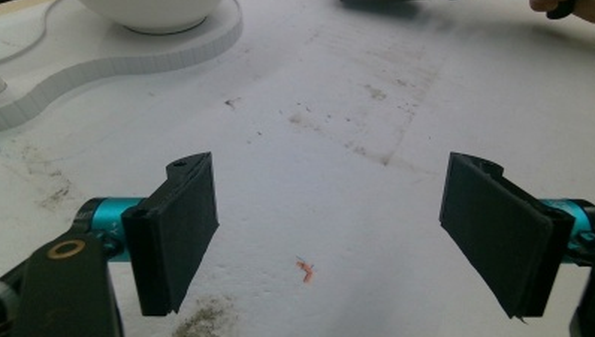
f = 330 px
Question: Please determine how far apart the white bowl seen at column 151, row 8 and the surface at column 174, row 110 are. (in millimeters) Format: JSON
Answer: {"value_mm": 78}

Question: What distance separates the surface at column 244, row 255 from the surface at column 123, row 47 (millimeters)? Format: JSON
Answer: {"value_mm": 201}

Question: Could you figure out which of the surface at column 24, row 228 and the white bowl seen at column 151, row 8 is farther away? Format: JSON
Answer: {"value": "white bowl seen at column 151, row 8"}

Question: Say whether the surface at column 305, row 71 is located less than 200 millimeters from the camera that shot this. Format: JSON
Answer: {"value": false}

